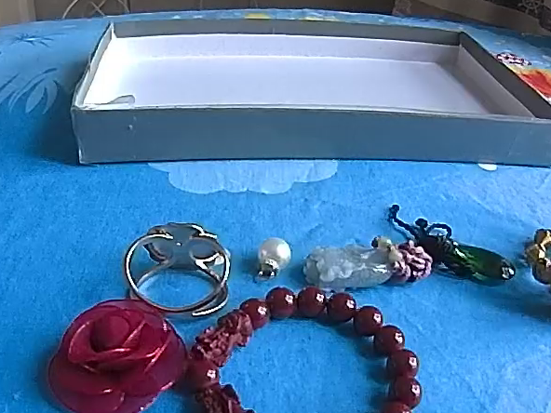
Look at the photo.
Prompt: What distance is there between the red rose brooch @ 121,353 and the grey box @ 167,88 in mm? Just the number.
Response: 250

Prompt: What's the actual width across the red rose brooch in mm? Just the number.
Response: 45

Prompt: How far back from the lens is the grey box in mm? Just the number.
Response: 379

Prompt: Distance of the red rose brooch from the lens in mm? Just the number.
Response: 182

